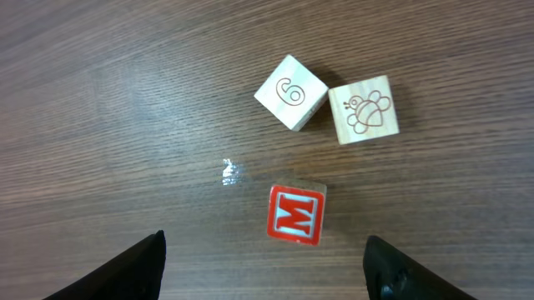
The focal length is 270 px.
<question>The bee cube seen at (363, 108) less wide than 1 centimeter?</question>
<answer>No</answer>
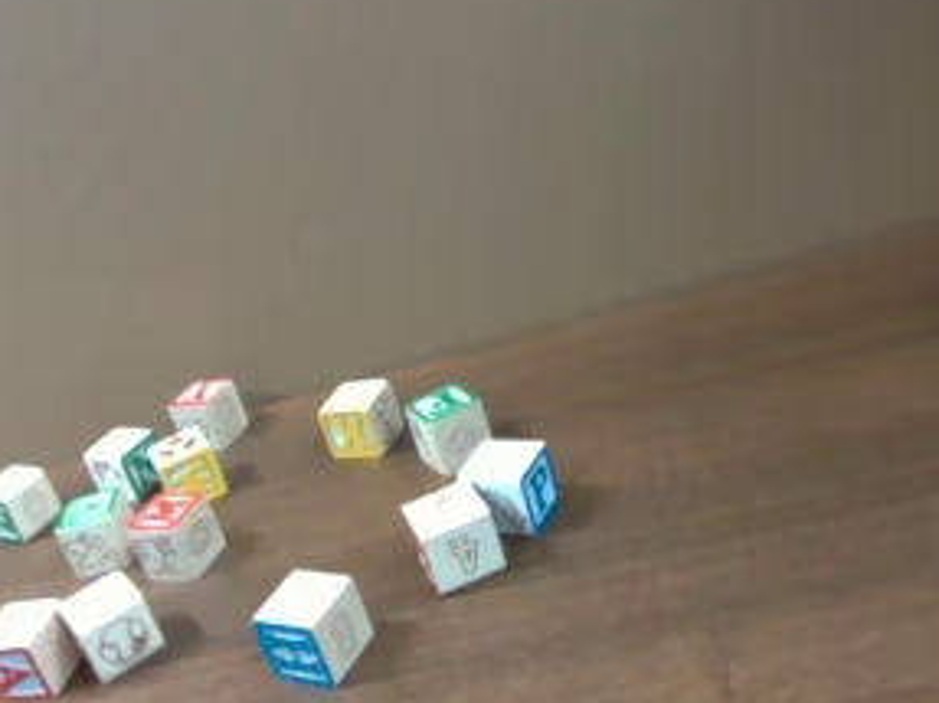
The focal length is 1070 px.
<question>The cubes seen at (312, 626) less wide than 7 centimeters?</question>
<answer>Yes</answer>
